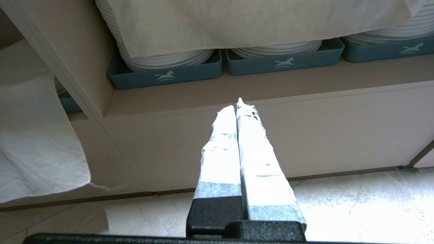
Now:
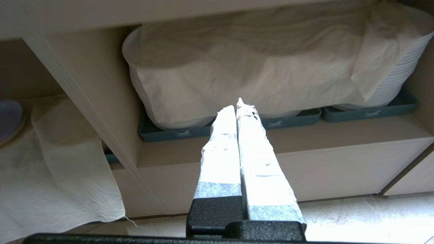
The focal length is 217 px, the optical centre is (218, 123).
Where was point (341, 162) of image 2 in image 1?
[368, 115]
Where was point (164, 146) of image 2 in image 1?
[142, 93]
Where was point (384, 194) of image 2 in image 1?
[414, 165]
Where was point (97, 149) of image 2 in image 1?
[49, 91]
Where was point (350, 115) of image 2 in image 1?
[382, 51]
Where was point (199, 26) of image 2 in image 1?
out of view
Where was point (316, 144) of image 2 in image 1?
[339, 86]
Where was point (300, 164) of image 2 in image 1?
[317, 117]
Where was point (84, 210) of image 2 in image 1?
[37, 175]
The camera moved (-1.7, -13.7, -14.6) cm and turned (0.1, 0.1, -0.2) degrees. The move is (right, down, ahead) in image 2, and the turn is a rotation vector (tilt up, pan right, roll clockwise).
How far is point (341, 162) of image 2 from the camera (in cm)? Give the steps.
Match in image 1: (368, 115)
Lens distortion: small
Corrected for the turn = (368, 115) rotated by (-0.1, -0.1, 0.2) degrees = (367, 116)
Parallax in y = 116 − 162 = -46 px
Pixels from centre = 116 − 123 = -7 px
Depth = (focal length × move down − pixels from centre × move ahead) ÷ parallax = (217 × (-13.7) − (-7) × (-14.6)) ÷ (-46) = (-2972.9 − 102.2) ÷ (-46) = -3075.1 ÷ (-46) = 66.8 cm
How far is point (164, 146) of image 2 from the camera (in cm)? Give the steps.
Match in image 1: (142, 93)
Lens distortion: small
Corrected for the turn = (142, 93) rotated by (-0.1, -0.1, 0.2) degrees = (142, 93)
Parallax in y = 93 − 146 = -53 px
Pixels from centre = 93 − 123 = -30 px
Depth = (focal length × move down − pixels from centre × move ahead) ÷ parallax = (217 × (-13.7) − (-30) × (-14.6)) ÷ (-53) = (-2972.9 − 438) ÷ (-53) = -3410.9 ÷ (-53) = 64.4 cm
